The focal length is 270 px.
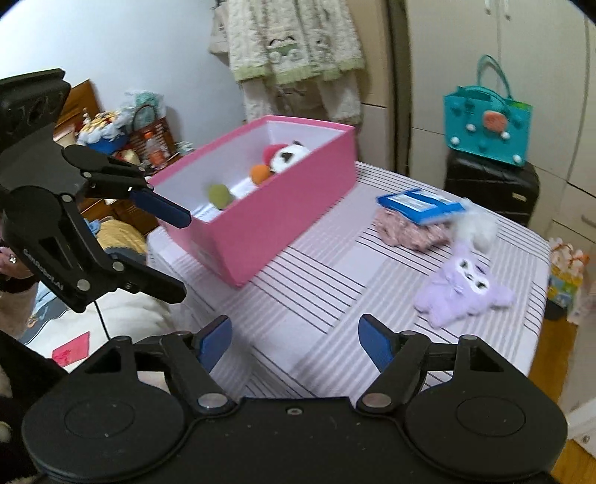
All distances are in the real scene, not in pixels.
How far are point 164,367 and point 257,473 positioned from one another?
0.178ft

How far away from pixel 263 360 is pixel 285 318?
0.183 feet

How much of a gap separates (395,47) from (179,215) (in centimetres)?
87.7

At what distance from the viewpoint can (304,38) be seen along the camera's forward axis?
81.5cm

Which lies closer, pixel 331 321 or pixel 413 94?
pixel 331 321

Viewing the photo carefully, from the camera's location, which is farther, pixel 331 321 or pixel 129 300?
pixel 129 300

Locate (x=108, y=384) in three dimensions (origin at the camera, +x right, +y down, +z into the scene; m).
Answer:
(-0.048, 0.032, 0.054)

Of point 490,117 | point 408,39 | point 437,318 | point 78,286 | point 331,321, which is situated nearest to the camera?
point 78,286

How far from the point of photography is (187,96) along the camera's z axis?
125.5 cm

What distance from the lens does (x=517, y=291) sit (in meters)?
0.270

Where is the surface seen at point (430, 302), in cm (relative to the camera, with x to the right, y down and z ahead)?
(14.3, 4.6, 26.4)

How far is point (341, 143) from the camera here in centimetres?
38.8

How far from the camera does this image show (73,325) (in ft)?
2.073

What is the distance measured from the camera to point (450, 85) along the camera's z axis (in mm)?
762

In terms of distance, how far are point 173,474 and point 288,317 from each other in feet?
0.905

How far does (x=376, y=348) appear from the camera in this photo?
111 mm

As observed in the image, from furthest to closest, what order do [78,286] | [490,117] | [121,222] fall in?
[121,222], [490,117], [78,286]

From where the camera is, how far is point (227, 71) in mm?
1307

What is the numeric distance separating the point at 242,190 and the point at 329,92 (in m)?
0.940

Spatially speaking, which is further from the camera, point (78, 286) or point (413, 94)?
point (413, 94)

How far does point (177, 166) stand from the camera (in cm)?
41.3

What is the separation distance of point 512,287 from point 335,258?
0.247m

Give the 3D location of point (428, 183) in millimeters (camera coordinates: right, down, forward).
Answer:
(607, -337, 1116)
